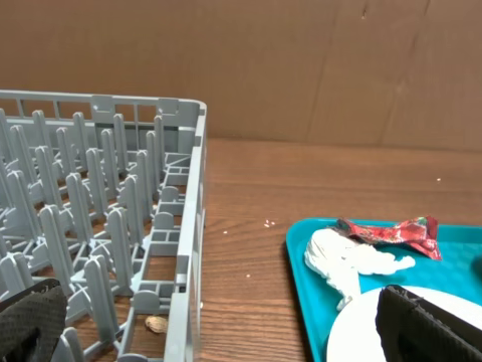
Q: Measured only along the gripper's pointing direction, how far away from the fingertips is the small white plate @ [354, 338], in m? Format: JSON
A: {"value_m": 0.10}
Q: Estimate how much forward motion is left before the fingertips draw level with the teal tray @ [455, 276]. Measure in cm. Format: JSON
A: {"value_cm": 19}
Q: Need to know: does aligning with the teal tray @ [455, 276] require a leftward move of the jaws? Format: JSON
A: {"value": false}
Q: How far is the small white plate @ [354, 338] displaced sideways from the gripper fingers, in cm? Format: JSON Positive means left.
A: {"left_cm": -10}
